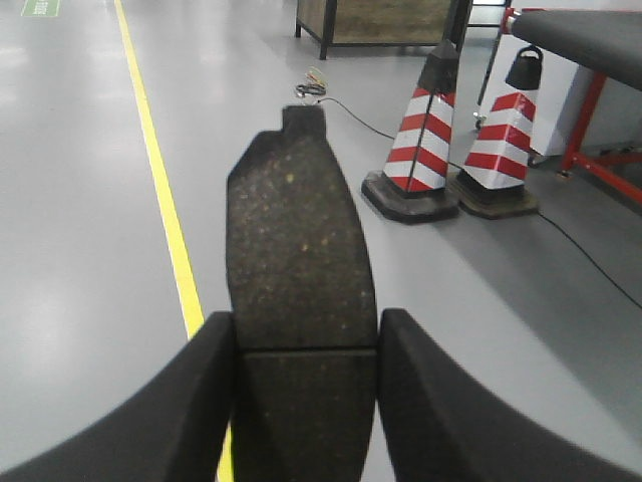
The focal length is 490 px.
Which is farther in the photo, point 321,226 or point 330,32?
point 330,32

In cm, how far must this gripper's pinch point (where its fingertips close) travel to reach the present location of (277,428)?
2.2

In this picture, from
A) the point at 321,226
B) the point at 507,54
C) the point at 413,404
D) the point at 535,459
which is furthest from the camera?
the point at 507,54

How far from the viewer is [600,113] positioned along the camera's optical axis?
2.38 meters

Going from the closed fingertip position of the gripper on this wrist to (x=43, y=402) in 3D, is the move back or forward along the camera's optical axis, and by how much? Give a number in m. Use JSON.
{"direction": "forward", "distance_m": 1.081}

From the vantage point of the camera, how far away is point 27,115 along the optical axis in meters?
2.53

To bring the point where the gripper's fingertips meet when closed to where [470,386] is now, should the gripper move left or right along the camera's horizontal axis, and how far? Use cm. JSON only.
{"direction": "right", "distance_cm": 2.7}

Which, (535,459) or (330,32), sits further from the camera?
(330,32)

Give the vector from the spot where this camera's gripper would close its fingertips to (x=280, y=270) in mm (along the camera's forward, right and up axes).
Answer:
(2, -7, 17)

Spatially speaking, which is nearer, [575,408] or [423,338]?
[423,338]

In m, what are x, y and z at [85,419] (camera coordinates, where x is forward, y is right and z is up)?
(1.170, -0.520, -0.468)

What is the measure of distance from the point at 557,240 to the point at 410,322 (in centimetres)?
215.2

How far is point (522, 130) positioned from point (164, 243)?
4.932ft

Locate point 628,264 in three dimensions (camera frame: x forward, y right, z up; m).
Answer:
(1.925, 1.242, -0.174)

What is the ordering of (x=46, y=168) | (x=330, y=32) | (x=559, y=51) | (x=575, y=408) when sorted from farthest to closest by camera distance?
(x=330, y=32)
(x=46, y=168)
(x=559, y=51)
(x=575, y=408)

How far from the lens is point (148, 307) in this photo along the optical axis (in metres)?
1.49

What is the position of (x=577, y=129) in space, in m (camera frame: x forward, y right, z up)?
(2.389, 1.295, 0.436)

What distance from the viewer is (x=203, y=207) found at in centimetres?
197.1

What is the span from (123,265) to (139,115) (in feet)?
4.14

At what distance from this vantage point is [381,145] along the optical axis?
265.4 centimetres

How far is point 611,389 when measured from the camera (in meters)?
1.41

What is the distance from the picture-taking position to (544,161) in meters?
2.62

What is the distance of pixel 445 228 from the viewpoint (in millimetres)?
2027

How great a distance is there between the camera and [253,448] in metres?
0.12

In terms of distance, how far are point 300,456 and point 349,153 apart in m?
2.45

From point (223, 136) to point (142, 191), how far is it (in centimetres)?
64.5

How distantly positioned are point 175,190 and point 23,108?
3.811 feet
